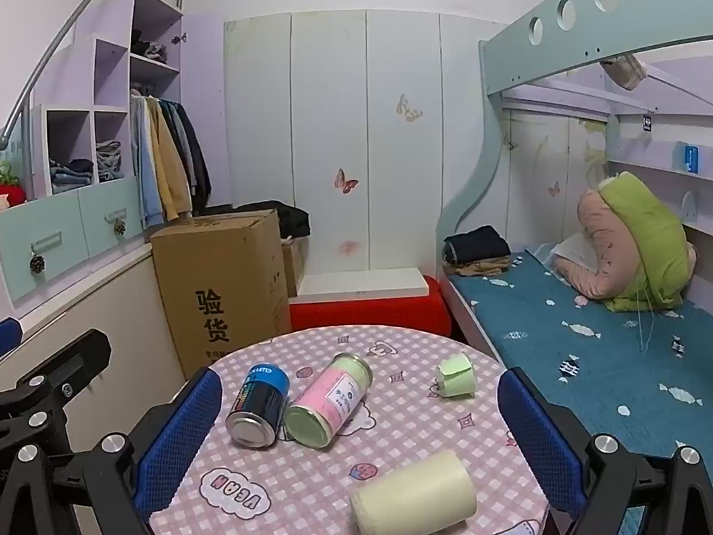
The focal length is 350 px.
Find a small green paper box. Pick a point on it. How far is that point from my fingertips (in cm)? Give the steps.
Where the fingertips would meet: at (363, 368), depth ≈ 12.9 cm
Small green paper box: at (454, 375), depth ≈ 46.3 cm
Ahead = object depth − fingertip depth = 46.3 − 12.9 = 33.4 cm
Right of the fingertips ≈ 13.0 cm
Down from the fingertips ≈ 10.8 cm
Straight-line distance = √(ahead² + right² + down²) = √(33.4² + 13.0² + 10.8²) = 37.4 cm
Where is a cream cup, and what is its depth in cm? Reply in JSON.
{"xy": [413, 499], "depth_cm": 25.9}
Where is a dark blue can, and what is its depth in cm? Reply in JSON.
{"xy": [259, 404], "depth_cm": 40.3}
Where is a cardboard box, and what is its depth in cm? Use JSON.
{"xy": [224, 280], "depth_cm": 120.4}
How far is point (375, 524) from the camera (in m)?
0.248
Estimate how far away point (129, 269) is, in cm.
104.3
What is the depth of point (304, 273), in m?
1.976
